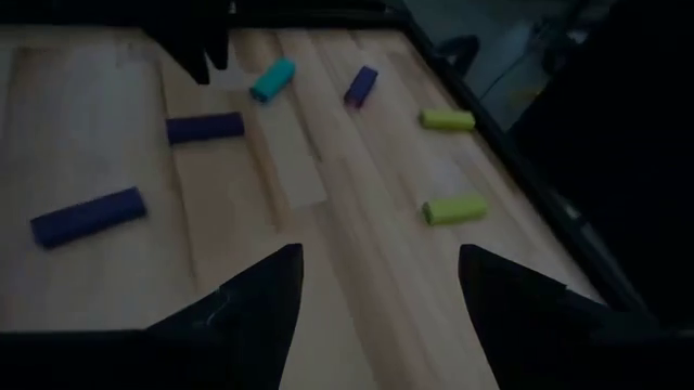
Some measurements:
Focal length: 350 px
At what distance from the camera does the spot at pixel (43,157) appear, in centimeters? The camera is 31.3 centimeters from the spot at pixel (43,157).
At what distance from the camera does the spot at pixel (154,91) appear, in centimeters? The camera is 39.0 centimeters from the spot at pixel (154,91).
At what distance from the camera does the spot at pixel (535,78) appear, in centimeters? The camera is 240.0 centimeters from the spot at pixel (535,78).
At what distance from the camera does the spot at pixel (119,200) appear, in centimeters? The camera is 29.2 centimeters from the spot at pixel (119,200).
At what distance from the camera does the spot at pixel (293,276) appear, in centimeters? The camera is 9.2 centimeters from the spot at pixel (293,276).
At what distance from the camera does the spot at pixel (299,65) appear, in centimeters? The camera is 48.0 centimeters from the spot at pixel (299,65).
